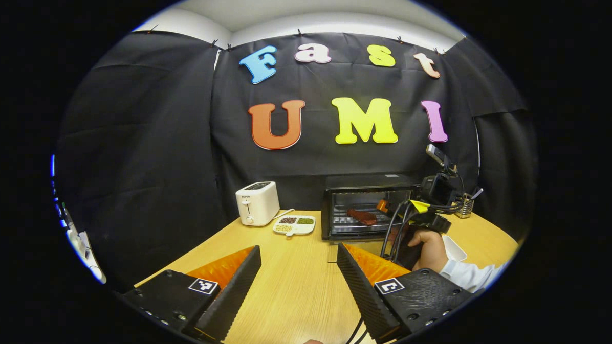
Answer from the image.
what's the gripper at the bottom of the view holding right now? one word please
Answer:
nothing
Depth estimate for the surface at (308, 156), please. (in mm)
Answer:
784 mm.
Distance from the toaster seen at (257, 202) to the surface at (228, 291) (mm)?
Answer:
503 mm.
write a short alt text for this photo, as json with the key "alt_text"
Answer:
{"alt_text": "fisheye view from a gripper over a wooden table with kitchen appliances, in front of a black curtain with colourful letters"}
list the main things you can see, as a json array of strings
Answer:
["white toaster", "black toaster oven", "white divided tray", "wooden table", "black curtain", "colourful letters", "gripper jaws", "person's hand", "handheld device"]
